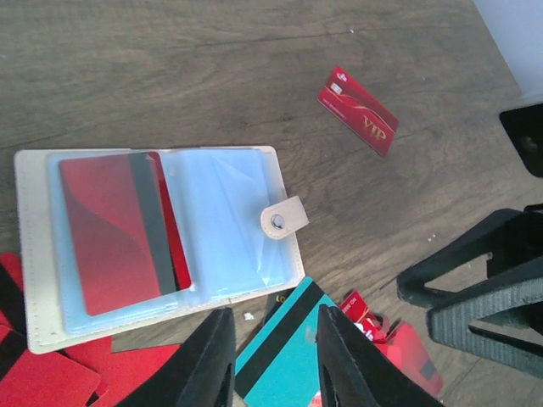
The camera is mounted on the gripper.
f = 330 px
Which would a lidar pulse from the camera bounce back from later: the small red card near (358, 110) or the striped red card near (119, 233)? Return JSON.
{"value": "the small red card"}
Using a depth slice that isolates whichever of the small red card near (358, 110) and the teal card near (288, 339) is nearer, would the slice exclude the teal card near (288, 339)? Return JSON.
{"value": "no"}
Drawing a vertical divider line midway between the small red card near (358, 110) and the striped red card near (119, 233), which side of it is the small red card near (358, 110) on, left or right? Return JSON.
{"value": "right"}
In image coordinates where x increases rightward, what sign, positive or negative, does the horizontal displacement from the striped red card near (119, 233) to the teal card near (288, 339) have? Return JSON.
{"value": "positive"}
Reading the photo row by row from the top, which of the teal card near (288, 339) or the striped red card near (119, 233) would you reach first? Return JSON.
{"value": "the striped red card"}
